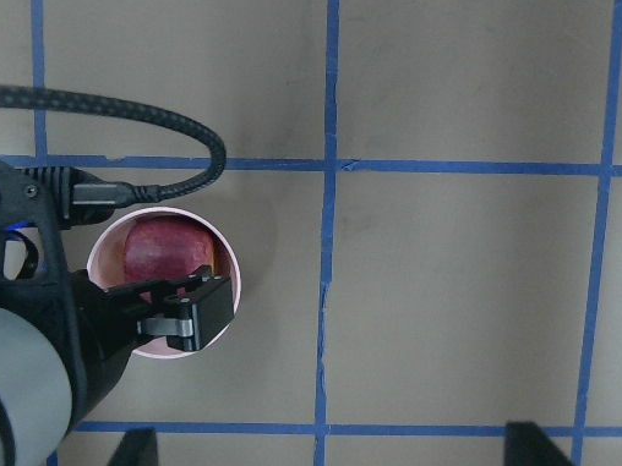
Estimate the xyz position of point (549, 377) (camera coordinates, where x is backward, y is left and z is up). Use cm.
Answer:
(-53.0, -21.7, -13.2)

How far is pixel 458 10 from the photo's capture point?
473 mm

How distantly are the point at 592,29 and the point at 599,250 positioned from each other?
0.188 meters

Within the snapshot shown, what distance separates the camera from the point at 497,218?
0.503m

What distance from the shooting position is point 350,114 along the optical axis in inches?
18.96

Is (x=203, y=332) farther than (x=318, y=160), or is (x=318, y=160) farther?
(x=318, y=160)

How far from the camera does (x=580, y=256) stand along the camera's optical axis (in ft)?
1.684

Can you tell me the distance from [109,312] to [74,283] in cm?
2.5

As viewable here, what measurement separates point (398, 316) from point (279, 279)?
11.1 cm

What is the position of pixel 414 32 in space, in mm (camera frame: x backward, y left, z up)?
(-473, -85, 166)

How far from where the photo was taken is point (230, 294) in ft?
1.126

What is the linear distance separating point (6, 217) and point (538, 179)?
1.375 ft

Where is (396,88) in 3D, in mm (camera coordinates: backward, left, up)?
(-480, -71, 121)

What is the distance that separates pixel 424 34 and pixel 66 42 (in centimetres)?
29.4

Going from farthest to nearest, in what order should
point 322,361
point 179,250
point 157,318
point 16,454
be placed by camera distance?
1. point 322,361
2. point 179,250
3. point 157,318
4. point 16,454

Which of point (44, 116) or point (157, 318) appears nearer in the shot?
point (157, 318)

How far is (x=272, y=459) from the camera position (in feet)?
1.734

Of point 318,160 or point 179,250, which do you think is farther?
point 318,160

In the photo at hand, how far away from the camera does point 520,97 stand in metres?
0.488

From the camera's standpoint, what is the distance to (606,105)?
1.618ft

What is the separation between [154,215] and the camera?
0.456 metres

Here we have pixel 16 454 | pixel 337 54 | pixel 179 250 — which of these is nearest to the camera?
pixel 16 454

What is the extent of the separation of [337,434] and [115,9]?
0.419 m
